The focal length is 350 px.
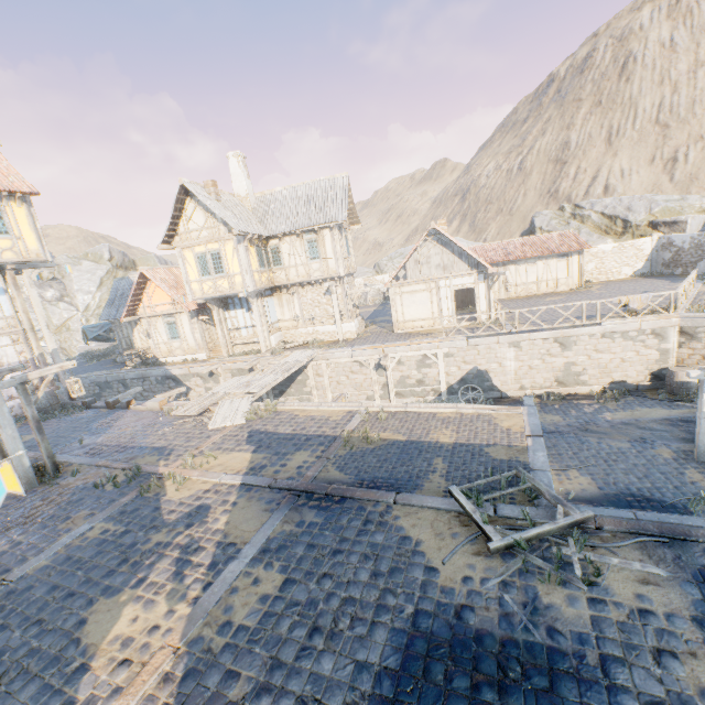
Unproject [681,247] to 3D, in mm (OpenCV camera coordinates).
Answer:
(24618, -7876, 26391)

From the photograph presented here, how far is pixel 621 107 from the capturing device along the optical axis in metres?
56.9

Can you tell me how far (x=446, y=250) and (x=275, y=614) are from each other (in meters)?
19.1

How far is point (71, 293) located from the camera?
44375mm

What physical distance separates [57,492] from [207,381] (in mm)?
12928

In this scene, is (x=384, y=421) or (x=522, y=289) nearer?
(x=384, y=421)

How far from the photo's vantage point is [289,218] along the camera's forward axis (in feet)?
70.5

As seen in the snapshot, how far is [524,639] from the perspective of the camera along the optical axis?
4.04 m

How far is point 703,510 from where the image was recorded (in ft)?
30.9

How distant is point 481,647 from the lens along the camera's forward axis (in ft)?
13.2

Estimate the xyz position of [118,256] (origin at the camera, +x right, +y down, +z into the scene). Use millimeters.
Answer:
(-32705, -13467, 49250)

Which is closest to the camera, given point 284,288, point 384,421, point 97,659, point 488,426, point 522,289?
point 97,659

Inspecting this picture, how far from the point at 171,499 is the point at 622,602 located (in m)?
8.24

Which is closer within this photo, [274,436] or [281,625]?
[281,625]

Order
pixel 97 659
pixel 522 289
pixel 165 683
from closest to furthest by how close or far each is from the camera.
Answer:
pixel 165 683 < pixel 97 659 < pixel 522 289

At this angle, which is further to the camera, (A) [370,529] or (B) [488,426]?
(B) [488,426]

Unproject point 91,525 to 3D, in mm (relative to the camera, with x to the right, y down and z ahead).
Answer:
(-5494, 3659, 7434)

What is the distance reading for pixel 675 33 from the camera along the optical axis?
57.6 m

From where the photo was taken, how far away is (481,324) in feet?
66.4

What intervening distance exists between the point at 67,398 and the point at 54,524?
12.9m

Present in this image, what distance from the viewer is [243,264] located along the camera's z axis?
19.3 m

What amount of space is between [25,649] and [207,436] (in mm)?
6308

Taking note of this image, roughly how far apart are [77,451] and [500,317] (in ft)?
66.4
